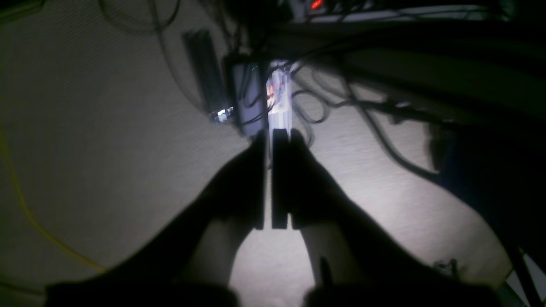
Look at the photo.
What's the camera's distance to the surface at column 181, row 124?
About 65.5cm from the camera.

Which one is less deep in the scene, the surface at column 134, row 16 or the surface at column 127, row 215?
The surface at column 134, row 16 is nearer the lens.

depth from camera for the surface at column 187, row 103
Somewhere near 63.4cm.

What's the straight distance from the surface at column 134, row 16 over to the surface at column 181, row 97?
Roughly 20.0cm.

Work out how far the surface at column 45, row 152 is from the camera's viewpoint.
60.3cm, roughly.

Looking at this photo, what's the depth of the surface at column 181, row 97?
62.6cm, roughly.

